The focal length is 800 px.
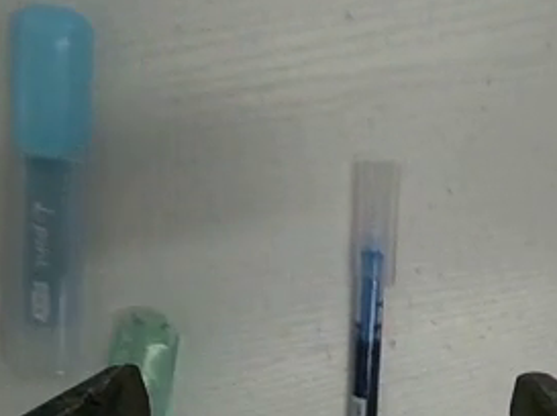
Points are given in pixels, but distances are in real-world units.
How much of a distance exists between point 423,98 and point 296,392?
0.376 ft

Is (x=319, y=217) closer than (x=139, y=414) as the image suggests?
No

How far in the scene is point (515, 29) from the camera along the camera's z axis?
0.28 meters

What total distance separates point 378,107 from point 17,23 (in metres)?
0.12

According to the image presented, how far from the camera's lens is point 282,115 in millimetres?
279

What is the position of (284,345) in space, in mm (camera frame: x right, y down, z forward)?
(3, 50, 287)

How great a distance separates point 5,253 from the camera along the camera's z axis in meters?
0.28

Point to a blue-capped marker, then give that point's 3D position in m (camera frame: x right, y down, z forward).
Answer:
[45,176], at (-0.072, -0.009, 0.261)

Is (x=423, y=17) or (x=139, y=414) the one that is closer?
(x=139, y=414)

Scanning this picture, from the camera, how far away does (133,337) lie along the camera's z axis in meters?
0.27

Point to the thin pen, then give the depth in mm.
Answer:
(366,353), 283 mm

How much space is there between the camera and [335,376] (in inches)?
11.42

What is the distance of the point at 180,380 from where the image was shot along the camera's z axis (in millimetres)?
285

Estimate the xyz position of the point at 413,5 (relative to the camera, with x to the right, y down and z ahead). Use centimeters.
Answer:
(4.6, -6.9, 27.9)

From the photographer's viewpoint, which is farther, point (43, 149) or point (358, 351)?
point (358, 351)

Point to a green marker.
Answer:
[149,351]

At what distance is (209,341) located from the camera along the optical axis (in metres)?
0.28

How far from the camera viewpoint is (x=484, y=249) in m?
0.29

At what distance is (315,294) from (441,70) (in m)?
0.09

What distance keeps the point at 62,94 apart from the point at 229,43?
2.23 inches
